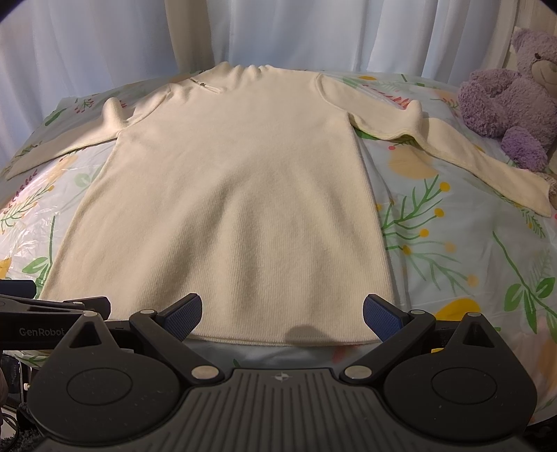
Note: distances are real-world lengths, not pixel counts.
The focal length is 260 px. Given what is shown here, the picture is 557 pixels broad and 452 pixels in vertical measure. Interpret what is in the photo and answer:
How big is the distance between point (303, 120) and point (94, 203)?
0.32m

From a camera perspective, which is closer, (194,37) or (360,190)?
(360,190)

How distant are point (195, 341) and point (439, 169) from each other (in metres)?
0.34

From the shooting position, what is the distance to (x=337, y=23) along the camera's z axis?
448mm

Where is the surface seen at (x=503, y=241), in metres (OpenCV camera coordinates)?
(0.260, 0.006, 0.224)

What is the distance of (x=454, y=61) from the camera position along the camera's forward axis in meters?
0.46

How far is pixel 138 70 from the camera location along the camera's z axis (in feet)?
1.71

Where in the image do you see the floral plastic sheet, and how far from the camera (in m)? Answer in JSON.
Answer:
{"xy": [453, 250], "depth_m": 0.223}

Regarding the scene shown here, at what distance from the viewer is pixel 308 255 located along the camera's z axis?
23.5cm

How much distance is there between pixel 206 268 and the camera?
0.753ft

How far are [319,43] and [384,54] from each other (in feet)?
0.54

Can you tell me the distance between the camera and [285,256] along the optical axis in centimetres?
23.5

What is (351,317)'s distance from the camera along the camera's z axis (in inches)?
7.88

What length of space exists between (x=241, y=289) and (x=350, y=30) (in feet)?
2.03

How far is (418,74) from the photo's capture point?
0.51m

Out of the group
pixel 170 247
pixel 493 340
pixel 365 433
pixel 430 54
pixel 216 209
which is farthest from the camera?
pixel 430 54

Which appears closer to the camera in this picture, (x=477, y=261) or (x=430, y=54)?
(x=477, y=261)

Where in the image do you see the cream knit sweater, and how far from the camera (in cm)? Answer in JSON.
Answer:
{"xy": [230, 208], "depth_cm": 26.4}

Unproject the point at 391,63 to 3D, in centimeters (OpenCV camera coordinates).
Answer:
(27.6, -43.9, 50.8)
